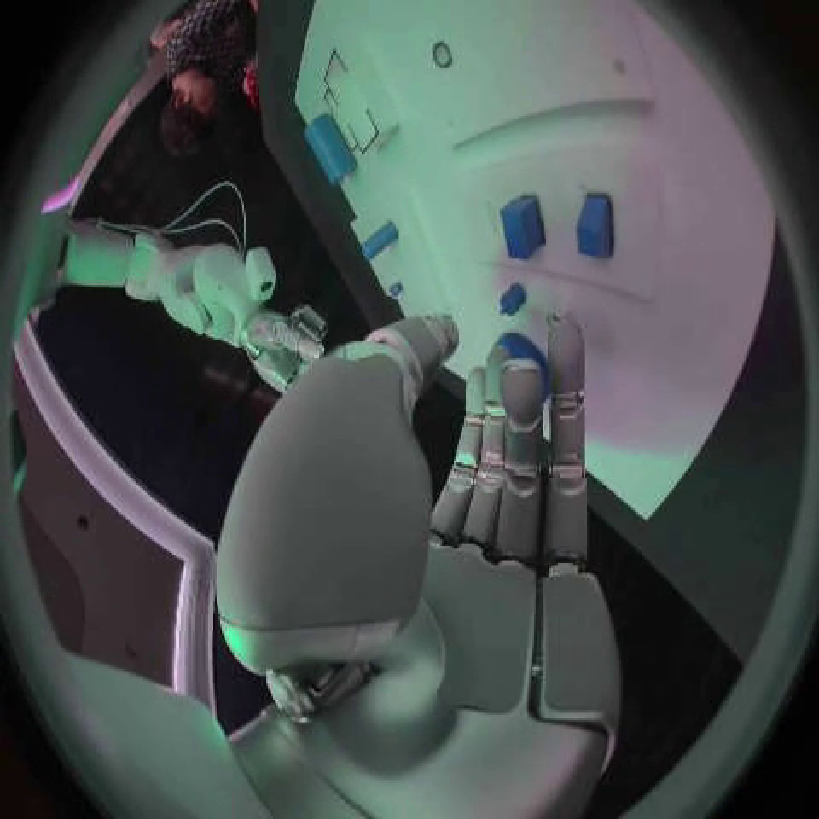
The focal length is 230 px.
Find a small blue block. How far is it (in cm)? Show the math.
Location: (521, 220)
Edge pixels: (517, 198), (529, 257)
Apparent size = sqrt((529 - 517)^2 + (257 - 198)^2) = 60 px
Actual size ≈ 2.6 cm
Distance from the camera = focal length * actual size / apparent size = 230 * 2.6 / 60 = 10.0 cm
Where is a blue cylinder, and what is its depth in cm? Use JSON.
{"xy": [388, 234], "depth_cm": 20.3}
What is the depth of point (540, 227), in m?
0.098
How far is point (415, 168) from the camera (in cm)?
14.4
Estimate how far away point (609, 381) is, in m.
0.119
